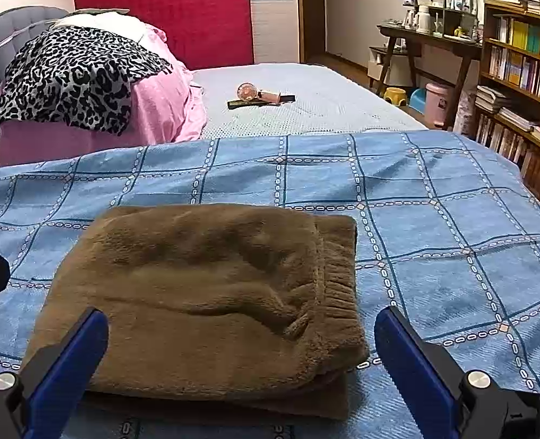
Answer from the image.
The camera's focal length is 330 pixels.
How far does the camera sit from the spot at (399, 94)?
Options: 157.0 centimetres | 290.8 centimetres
290.8 centimetres
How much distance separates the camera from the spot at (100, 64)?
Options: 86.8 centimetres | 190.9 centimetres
86.8 centimetres
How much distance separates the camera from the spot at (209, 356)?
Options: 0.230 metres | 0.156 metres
0.230 metres
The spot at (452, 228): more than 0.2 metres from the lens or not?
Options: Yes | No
Yes
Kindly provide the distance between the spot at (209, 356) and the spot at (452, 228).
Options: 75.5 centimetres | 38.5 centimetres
38.5 centimetres
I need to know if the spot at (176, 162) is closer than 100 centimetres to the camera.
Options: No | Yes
Yes
